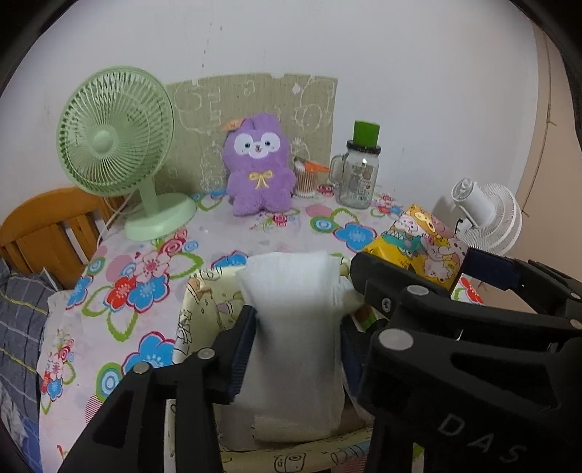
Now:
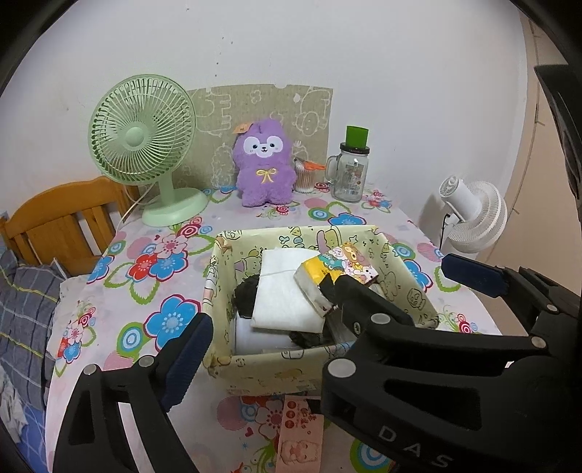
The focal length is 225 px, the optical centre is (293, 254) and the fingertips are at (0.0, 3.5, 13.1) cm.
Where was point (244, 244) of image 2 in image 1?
[227, 285]
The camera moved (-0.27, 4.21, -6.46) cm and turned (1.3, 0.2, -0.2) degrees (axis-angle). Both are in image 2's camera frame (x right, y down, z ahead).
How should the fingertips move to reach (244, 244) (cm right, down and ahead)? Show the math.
In image 1: (227, 285)
Lens distortion: small
Without the rotation = (227, 285) rotated by (-1.3, -0.2, 0.2) degrees = (226, 290)
Parallax in y = 290 - 244 = 46 px
Pixels from centre = 290 - 254 = 36 px
Depth = (focal length * move down - pixels from centre * move ahead) / parallax = (225 * 4.21 - 36 * (-6.46)) / 46 = (947.25 - (-232.56)) / 46 = 1179.81 / 46 = 25.6 cm
Right of the camera = (x - centre x) * depth / focal length = (244 - 293) * 25.6 / 225 = -5.6 cm
Down from the camera = (y - centre y) * depth / focal length = (244 - 254) * 25.6 / 225 = -1.1 cm
Offset = (right, down, depth) - fingertips = (-5.6, -1.1, 25.6) - (0.0, 3.5, 13.1) = (-5.6, -4.6, 12.5) cm
Would the fingertips close on that exact spot? no
